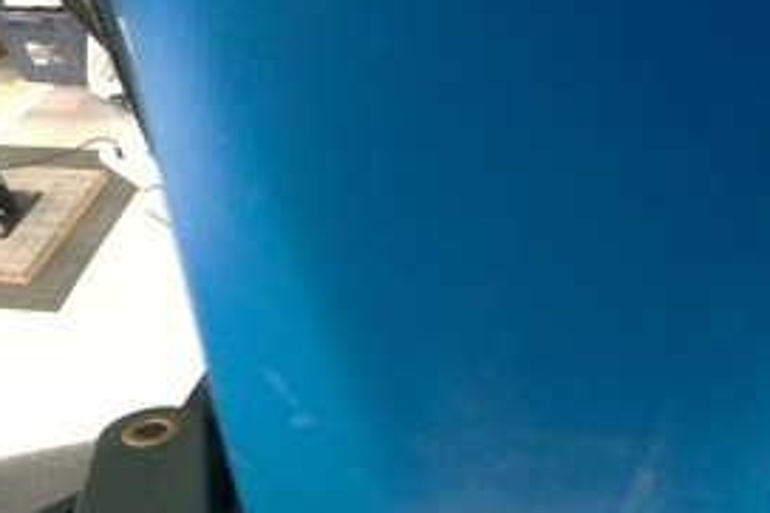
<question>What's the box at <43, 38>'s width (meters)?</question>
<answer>Somewhere near 0.239 m.</answer>
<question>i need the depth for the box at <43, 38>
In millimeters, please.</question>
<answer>1932 mm or so.</answer>
